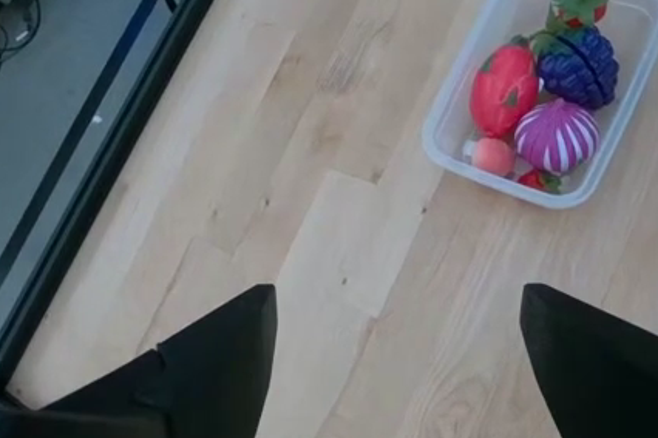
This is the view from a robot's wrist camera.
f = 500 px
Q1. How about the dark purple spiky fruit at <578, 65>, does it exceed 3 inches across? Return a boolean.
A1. false

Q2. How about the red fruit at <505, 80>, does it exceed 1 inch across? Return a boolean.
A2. true

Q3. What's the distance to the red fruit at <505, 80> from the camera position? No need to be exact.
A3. That's 14 inches.

